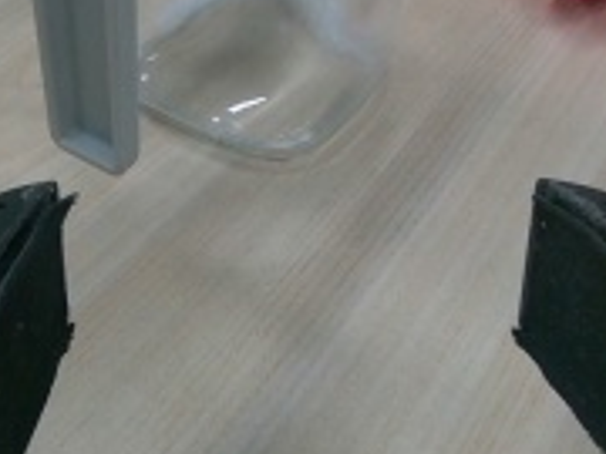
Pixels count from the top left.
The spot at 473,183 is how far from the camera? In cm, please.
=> 20.0 centimeters
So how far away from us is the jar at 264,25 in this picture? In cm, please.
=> 23.5 centimeters
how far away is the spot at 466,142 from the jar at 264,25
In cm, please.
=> 7.7 centimeters
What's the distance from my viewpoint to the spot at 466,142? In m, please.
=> 0.210 meters
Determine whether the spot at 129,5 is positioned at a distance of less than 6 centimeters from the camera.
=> no
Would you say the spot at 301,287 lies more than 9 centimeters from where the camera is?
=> yes
